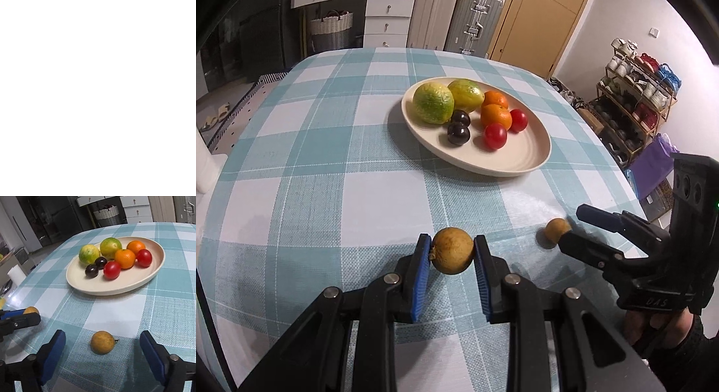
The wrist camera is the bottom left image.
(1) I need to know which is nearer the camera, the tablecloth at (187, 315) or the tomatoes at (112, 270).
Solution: the tablecloth
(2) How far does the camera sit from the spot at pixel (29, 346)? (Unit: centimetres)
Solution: 17.3 cm
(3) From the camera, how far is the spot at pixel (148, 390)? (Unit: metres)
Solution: 0.085 m
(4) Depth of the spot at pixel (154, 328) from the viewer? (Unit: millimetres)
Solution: 132 mm
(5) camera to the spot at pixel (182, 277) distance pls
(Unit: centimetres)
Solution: 17.0 cm
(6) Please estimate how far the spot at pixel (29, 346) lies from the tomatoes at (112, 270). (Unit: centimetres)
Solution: 19.0 cm
